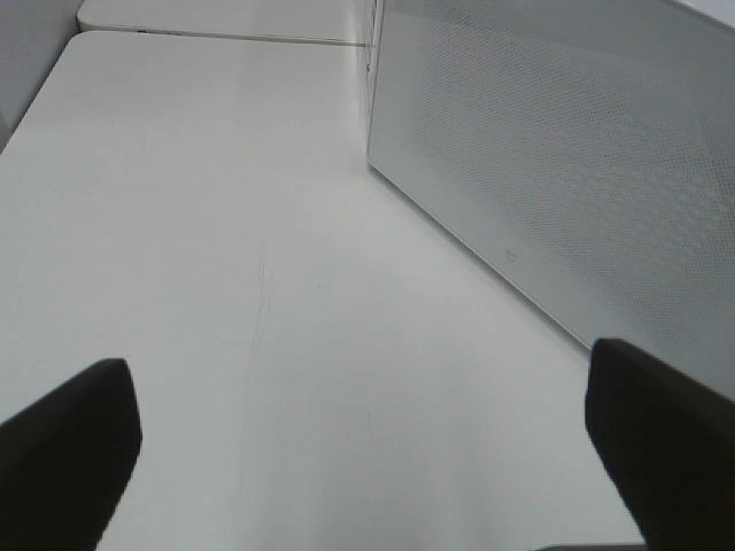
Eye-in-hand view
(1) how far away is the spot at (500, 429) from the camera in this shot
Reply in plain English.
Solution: Along the camera's viewing axis, the spot at (500, 429) is 0.388 metres out.
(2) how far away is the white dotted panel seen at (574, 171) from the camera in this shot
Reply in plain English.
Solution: Along the camera's viewing axis, the white dotted panel seen at (574, 171) is 0.365 metres out.
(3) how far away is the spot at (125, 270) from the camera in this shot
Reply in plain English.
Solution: Along the camera's viewing axis, the spot at (125, 270) is 0.455 metres out.
